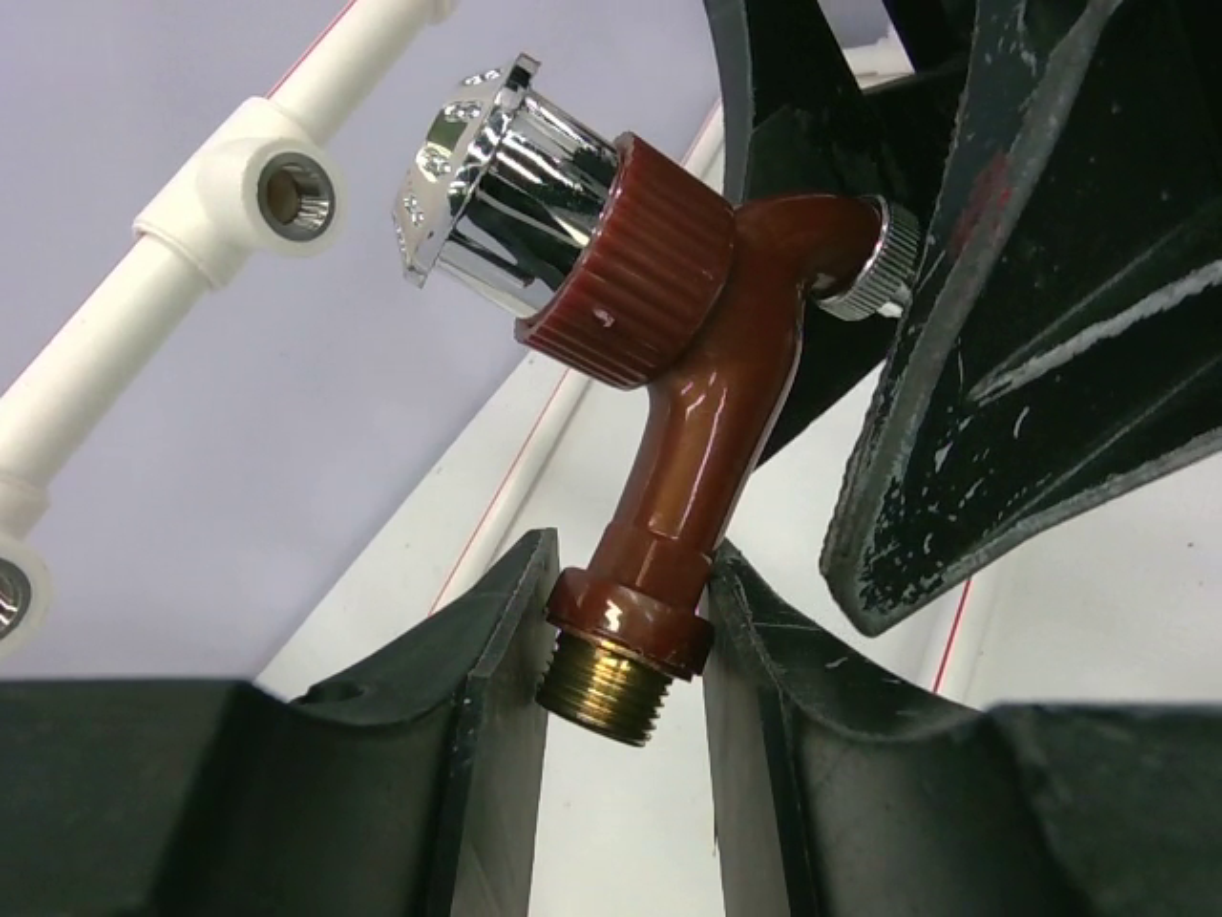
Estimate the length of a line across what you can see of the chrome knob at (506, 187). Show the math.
Actual span: about 2.6 cm
Opposite edges: (424, 144), (593, 233)
Span in the image = sqrt((593 - 424)^2 + (233 - 144)^2) = 191 px
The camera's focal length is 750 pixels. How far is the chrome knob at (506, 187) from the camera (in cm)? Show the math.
Depth = focal length * actual span / span in the image = 750 * 2.6 / 191 = 10.2 cm
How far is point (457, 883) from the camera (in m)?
0.071
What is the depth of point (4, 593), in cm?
20.1
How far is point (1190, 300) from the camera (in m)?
0.100
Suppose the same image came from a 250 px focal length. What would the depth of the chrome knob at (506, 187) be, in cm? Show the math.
Depth = focal length * actual span / span in the image = 250 * 2.6 / 191 = 3.4 cm
